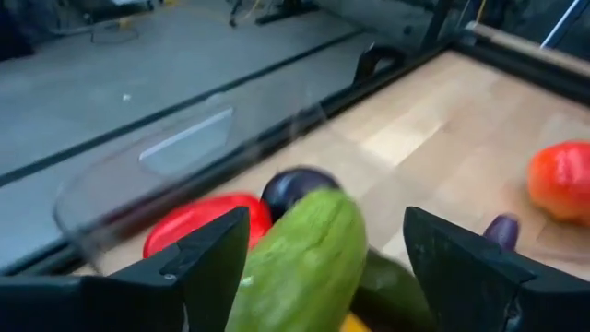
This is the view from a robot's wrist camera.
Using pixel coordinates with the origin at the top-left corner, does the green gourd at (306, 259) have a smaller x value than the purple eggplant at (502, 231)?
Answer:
yes
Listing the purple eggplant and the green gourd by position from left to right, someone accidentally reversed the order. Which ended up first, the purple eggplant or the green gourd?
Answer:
the purple eggplant
